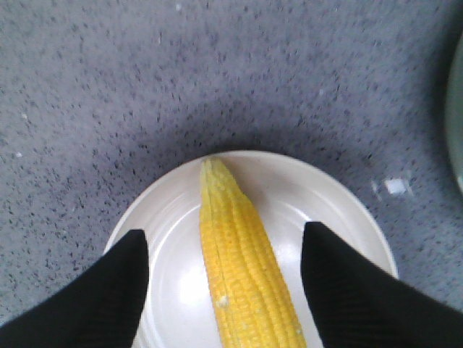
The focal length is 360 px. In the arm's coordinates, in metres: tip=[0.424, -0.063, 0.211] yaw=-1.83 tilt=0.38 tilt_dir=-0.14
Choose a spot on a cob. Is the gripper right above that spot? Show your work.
Cob: at (255, 312)
Where the gripper would land: (226, 211)
Gap right in the image ≈ 0.016 m
Gap up in the image ≈ -0.048 m
Image right, in the arm's axes = (cos(yaw), sin(yaw)) = (cos(-1.83), sin(-1.83)) = (-0.256, -0.967)
Image up, in the arm's axes = (-sin(yaw), cos(yaw)) = (0.967, -0.256)
Move = gap right × image right + gap up × image up = 0.016 × (-0.256, -0.967) + (-0.048) × (0.967, -0.256) = (-0.051, -0.003) m
Target = tip + move = (0.424, -0.063) + (-0.051, -0.003) = (0.373, -0.066) m
Distance to move = √((-0.051)² + (-0.003)²) = 0.051 m
Lined up (within 0.02 m)? 0.051 ≥ 0.02, so no
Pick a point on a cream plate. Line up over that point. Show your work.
Cream plate: at (291, 193)
Where the gripper would land: (226, 211)
Gap right in the image ≈ 0.044 m
Gap up in the image ≈ 0.006 m
Image right, in the arm's axes = (cos(yaw), sin(yaw)) = (cos(-1.83), sin(-1.83)) = (-0.256, -0.967)
Image up, in the arm's axes = (-sin(yaw), cos(yaw)) = (0.967, -0.256)
Move = gap right × image right + gap up × image up = 0.044 × (-0.256, -0.967) + 0.006 × (0.967, -0.256) = (-0.005, -0.044) m
Target = tip + move = (0.424, -0.063) + (-0.005, -0.044) = (0.419, -0.107) m
Distance to move = √((-0.005)² + (-0.044)²) = 0.044 m
Lined up before moving (within 0.02 m)? 0.044 ≥ 0.02, so no
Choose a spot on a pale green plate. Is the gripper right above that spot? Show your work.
Pale green plate: at (453, 104)
Where the gripper would land: (226, 211)
Gap right in the image ≈ 0.138 m
Gap up in the image ≈ 0.066 m
Image right, in the arm's axes = (cos(yaw), sin(yaw)) = (cos(-1.83), sin(-1.83)) = (-0.256, -0.967)
Image up, in the arm's axes = (-sin(yaw), cos(yaw)) = (0.967, -0.256)
Move = gap right × image right + gap up × image up = 0.138 × (-0.256, -0.967) + 0.066 × (0.967, -0.256) = (0.028, -0.150) m
Target = tip + move = (0.424, -0.063) + (0.028, -0.150) = (0.452, -0.213) m
Distance to move = √(0.028² + (-0.150)²) = 0.153 m
Lined up (within 0.02 m)? 0.153 ≥ 0.02, so no
